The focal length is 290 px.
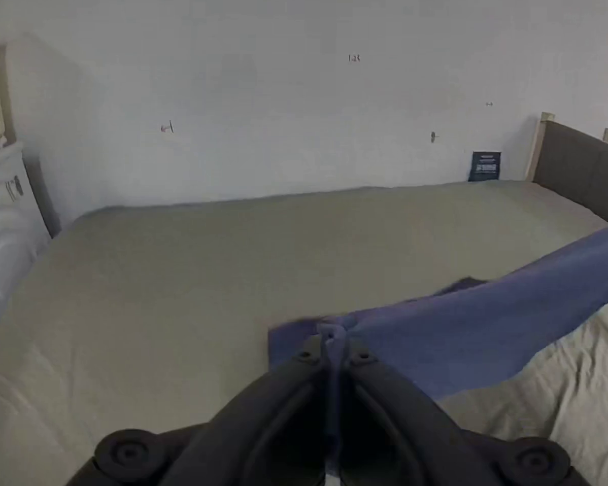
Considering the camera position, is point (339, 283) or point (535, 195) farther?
point (535, 195)

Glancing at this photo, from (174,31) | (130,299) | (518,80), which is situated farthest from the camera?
(518,80)

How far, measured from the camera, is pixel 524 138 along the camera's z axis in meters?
1.02

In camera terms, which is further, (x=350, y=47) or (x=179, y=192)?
(x=179, y=192)

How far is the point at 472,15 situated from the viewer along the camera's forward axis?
2.357ft

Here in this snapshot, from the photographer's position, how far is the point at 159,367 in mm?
426

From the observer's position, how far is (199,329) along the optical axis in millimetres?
499

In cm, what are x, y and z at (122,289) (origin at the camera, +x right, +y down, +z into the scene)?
(-41.6, 11.3, 57.9)

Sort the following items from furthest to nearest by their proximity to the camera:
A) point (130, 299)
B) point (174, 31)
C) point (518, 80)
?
point (518, 80) > point (174, 31) > point (130, 299)

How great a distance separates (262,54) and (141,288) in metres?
0.74

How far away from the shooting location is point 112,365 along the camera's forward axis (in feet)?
1.37

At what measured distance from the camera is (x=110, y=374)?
402mm

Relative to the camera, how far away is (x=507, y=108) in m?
0.94

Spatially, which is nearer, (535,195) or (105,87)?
(105,87)

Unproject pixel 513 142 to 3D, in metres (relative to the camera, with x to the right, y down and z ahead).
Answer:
(0.954, -0.452, 1.028)

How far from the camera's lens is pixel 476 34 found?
0.76 m

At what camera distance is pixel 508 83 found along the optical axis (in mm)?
876

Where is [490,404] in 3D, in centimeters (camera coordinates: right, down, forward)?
(26.1, 24.4, 32.0)

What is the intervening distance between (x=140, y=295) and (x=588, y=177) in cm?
150.6

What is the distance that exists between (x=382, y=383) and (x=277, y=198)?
0.92m

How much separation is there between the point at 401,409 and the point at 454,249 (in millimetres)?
699

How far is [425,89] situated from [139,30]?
3.316 feet

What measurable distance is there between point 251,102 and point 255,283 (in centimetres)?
59.2
